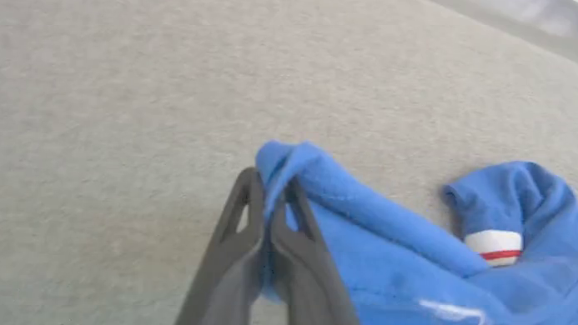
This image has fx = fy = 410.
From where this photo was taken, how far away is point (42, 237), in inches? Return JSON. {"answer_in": 6.5}
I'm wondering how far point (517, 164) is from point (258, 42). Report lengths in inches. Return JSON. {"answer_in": 7.8}
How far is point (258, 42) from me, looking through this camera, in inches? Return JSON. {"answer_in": 10.2}
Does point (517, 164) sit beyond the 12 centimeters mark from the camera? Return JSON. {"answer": true}
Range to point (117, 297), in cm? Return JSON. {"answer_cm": 17.1}
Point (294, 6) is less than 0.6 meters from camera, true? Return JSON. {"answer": true}
